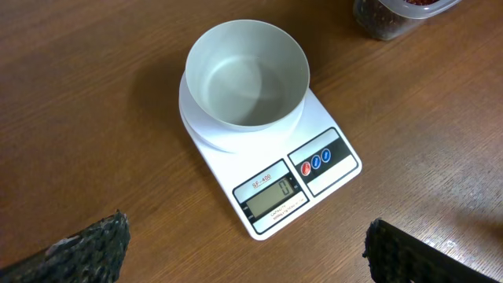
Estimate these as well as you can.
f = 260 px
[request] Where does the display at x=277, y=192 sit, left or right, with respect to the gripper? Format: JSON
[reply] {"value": "right"}
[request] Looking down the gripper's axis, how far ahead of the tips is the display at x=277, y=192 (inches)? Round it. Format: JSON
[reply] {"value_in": 6}
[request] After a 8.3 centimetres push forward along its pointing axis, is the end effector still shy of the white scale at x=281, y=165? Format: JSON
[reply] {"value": true}
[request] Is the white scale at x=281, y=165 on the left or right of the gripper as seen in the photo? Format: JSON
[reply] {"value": "right"}
